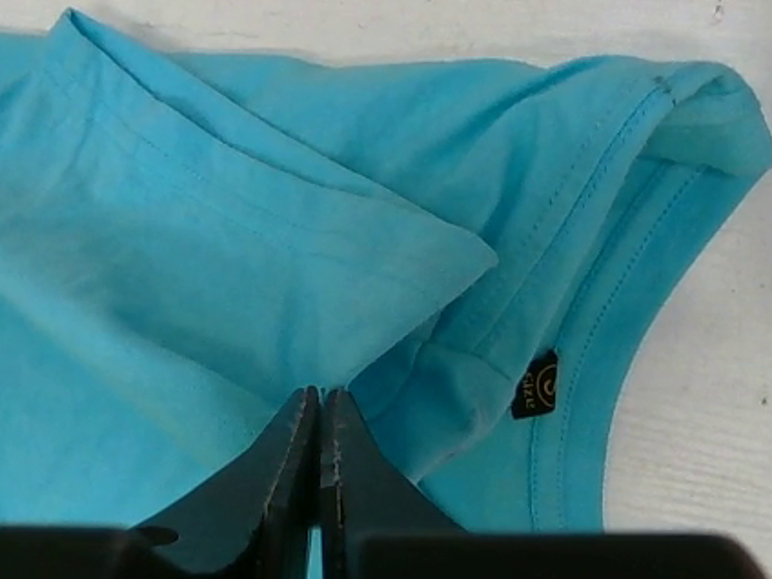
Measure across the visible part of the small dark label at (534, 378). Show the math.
Real span ~ 1.7 cm
Endpoints: (533, 415), (536, 358)
Apparent span = sqrt((536 - 533)**2 + (415 - 358)**2) = 57 px
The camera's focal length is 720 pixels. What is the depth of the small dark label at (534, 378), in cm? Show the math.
Distance from the camera = focal length * real span / apparent span = 720 * 1.7 / 57 = 21.5 cm
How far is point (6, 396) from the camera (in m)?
0.276
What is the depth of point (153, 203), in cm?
23.3
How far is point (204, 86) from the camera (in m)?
0.227
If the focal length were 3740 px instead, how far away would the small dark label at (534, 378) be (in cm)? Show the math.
Distance from the camera = focal length * real span / apparent span = 3740 * 1.7 / 57 = 111.5 cm
